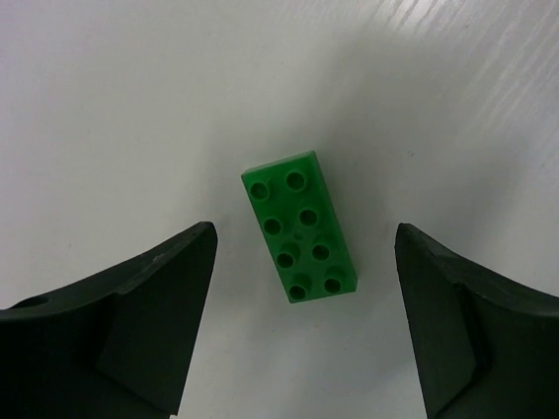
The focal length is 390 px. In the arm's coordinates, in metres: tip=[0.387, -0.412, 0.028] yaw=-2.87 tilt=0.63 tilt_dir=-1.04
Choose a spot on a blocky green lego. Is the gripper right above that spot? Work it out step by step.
Blocky green lego: pixel (288, 194)
Where the gripper would land: (306, 224)
Error right in the picture ≈ -0.007 m
Error up in the picture ≈ 0.012 m
Picture right, in the arm's axes = (cos(yaw), sin(yaw)) = (cos(-2.87), sin(-2.87)) = (-0.963, -0.268)
Picture up, in the arm's axes = (-sin(yaw), cos(yaw)) = (0.268, -0.963)
Move = error right · picture right + error up · picture up = -0.007 · (-0.963, -0.268) + 0.012 · (0.268, -0.963) = (0.010, -0.010) m
New position = tip + move = (0.387, -0.412) + (0.010, -0.010) = (0.397, -0.422) m
Distance to move = √(0.010² + (-0.010)²) = 0.014 m
Lined up (within 0.02 m)? 0.014 < 0.02, so yes
